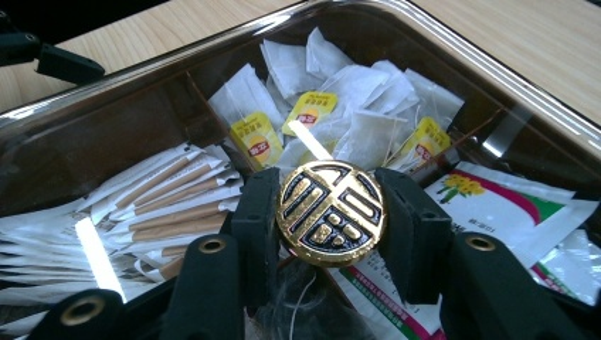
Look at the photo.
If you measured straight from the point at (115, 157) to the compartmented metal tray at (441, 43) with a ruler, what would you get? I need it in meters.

0.204

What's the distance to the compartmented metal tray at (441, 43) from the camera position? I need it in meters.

0.173

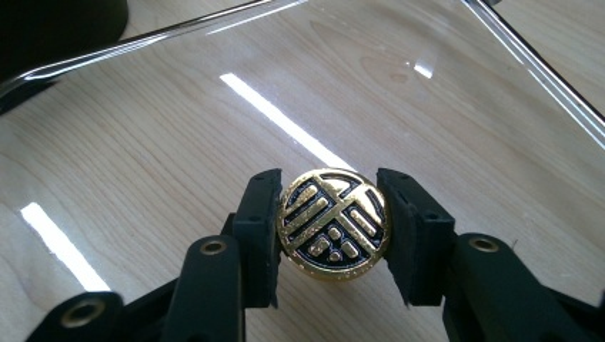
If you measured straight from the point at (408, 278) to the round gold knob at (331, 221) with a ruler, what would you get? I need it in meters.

0.024

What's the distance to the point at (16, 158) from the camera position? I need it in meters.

0.147

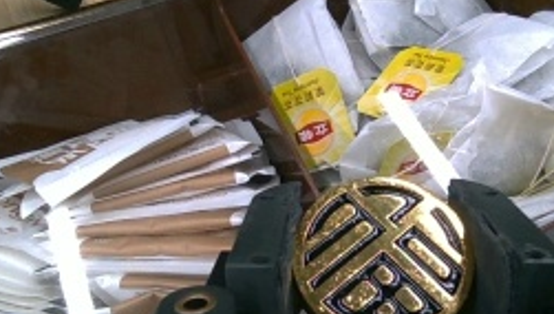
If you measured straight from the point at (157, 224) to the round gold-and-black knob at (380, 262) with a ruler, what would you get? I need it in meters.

0.073

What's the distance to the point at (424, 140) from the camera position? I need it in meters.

0.135

